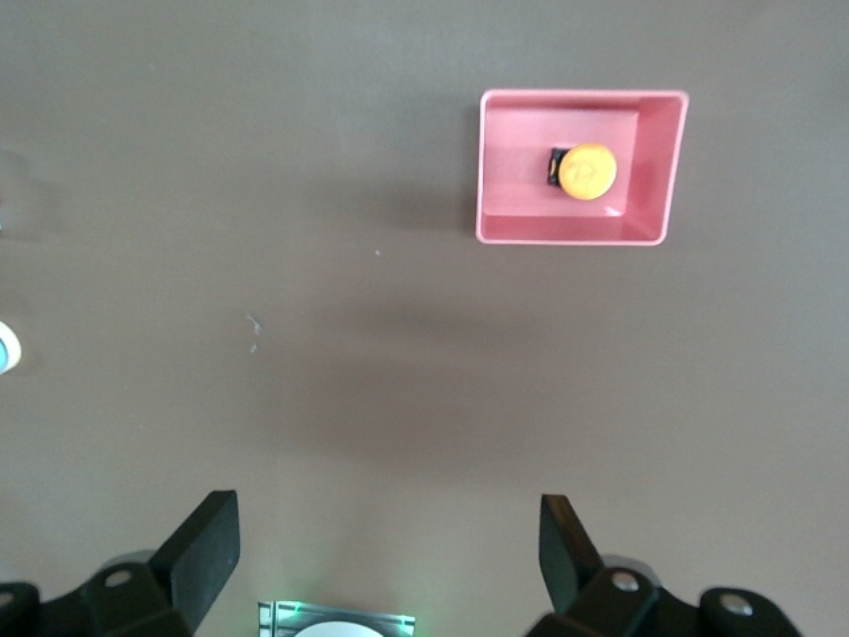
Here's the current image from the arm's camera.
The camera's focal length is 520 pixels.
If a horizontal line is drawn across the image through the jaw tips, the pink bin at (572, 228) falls above it.
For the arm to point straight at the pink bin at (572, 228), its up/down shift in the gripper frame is 105 mm up.
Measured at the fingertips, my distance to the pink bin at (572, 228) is 322 mm.
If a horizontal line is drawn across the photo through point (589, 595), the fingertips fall above it.
